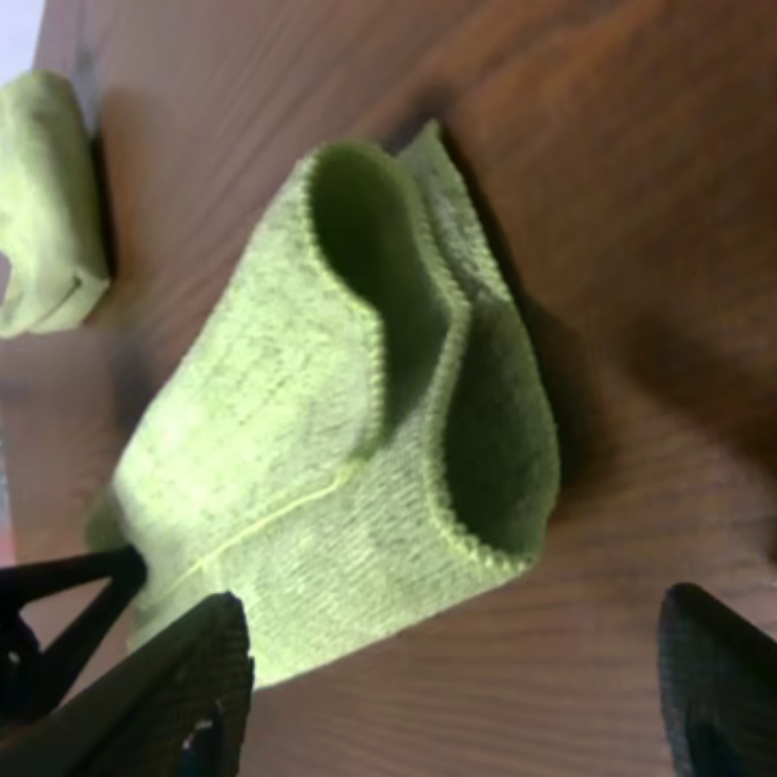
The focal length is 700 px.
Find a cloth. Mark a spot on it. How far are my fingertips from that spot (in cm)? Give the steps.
Where the fingertips would meet: at (439, 642), depth ≈ 9.5 cm
Cloth: at (352, 367), depth ≈ 14.9 cm
Forward = object depth - fingertip depth = 14.9 - 9.5 = 5.4 cm
Right of the fingertips ≈ -1.8 cm
Down from the fingertips ≈ -3.9 cm
Total distance = sqrt(forward^2 + right^2 + down^2) = sqrt(5.4^2 + (-1.8)^2 + (-3.9)^2) = 6.9 cm
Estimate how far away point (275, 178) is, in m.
0.22
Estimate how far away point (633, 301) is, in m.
0.12
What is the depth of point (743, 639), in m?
0.07
